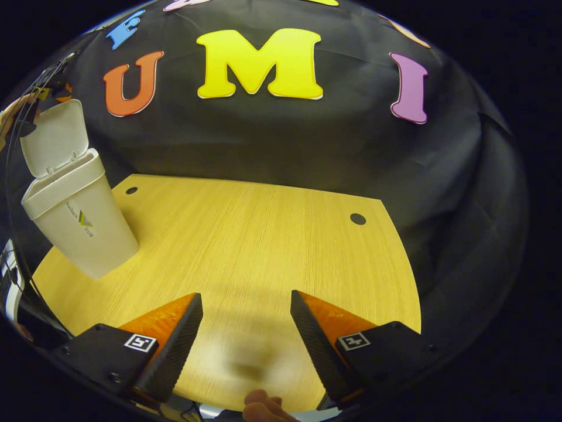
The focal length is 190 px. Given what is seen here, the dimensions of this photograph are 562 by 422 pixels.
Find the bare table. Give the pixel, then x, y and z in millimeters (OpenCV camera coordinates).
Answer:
(253, 234), at (-71, 69, 474)

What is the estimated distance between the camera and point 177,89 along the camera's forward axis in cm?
40.0

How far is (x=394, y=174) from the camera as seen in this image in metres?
0.56

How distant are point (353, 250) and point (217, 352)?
419 mm

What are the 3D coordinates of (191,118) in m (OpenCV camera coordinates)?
(-0.269, -0.344, 0.479)

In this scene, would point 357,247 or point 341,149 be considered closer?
point 357,247

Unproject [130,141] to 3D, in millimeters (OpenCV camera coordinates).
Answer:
(-592, -336, 523)

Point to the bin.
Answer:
(77, 223)

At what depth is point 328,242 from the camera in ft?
1.58

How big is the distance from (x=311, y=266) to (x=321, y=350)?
13.75 inches

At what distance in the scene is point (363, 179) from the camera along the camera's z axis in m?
0.60

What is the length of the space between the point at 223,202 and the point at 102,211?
1.213 feet

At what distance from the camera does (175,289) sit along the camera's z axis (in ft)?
1.02

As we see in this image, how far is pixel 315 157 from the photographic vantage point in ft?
1.87

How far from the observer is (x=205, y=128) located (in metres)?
0.51

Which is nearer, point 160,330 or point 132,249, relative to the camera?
point 160,330

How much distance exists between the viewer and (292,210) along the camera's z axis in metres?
0.58

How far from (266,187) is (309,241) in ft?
0.95

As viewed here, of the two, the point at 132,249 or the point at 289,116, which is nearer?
the point at 132,249
